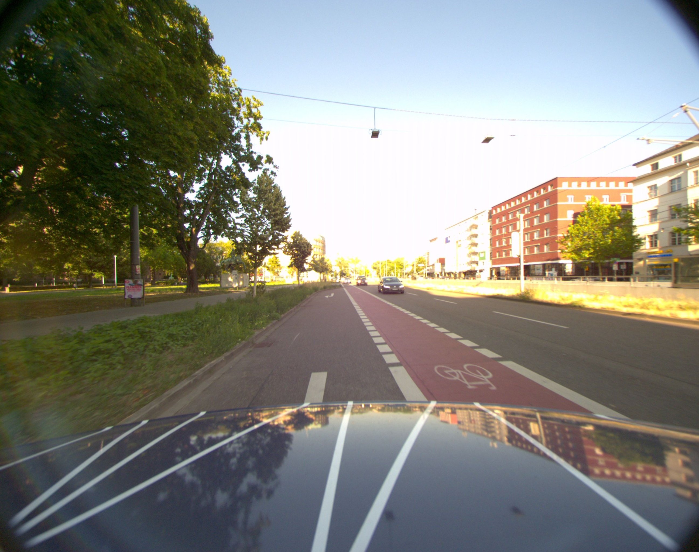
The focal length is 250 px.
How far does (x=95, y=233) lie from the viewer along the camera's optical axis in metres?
18.5

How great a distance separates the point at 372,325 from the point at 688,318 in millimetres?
8503

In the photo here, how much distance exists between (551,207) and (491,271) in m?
24.6

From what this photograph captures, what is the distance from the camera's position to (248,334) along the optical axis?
6949 millimetres

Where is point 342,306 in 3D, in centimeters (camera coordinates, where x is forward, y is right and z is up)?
(1435, -51, -159)

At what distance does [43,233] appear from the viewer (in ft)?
48.0

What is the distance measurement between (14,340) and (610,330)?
15286 millimetres

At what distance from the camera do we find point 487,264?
71390mm

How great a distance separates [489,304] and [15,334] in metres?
17.0

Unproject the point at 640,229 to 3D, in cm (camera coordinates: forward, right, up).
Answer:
(3491, 4111, 703)

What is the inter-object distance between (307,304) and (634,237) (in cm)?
4236

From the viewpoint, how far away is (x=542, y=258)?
5176 centimetres

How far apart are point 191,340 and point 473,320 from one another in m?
8.52

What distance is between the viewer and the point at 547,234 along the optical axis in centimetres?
5080

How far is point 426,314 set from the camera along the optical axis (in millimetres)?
10126

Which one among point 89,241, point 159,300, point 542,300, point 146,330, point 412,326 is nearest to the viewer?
point 146,330

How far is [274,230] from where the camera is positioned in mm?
12443

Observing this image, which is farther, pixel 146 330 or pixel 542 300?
pixel 542 300

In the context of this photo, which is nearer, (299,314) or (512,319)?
(512,319)

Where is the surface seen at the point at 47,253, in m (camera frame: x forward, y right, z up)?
(14.59, -18.00, 1.49)

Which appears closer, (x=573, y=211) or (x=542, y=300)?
(x=542, y=300)

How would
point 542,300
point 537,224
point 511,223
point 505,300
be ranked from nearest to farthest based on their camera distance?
point 542,300 < point 505,300 < point 537,224 < point 511,223

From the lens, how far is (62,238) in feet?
49.8
